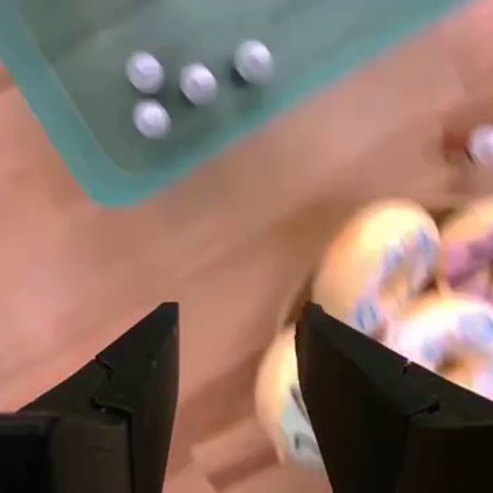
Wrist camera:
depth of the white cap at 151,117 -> ~23.0 centimetres.
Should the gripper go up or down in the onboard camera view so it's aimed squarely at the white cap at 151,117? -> Up.
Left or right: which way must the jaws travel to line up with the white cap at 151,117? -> Left.
